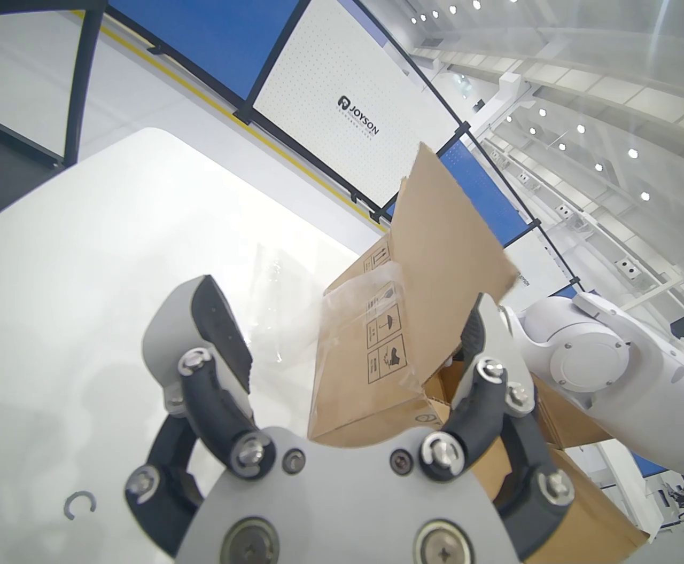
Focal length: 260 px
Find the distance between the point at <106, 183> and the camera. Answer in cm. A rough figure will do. Approximately 29 cm.
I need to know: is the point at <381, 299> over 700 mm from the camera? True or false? False.
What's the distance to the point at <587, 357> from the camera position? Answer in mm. Approximately 246 mm.
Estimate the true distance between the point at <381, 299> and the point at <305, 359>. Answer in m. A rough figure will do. Approximately 0.13 m.
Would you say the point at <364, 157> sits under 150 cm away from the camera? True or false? False.
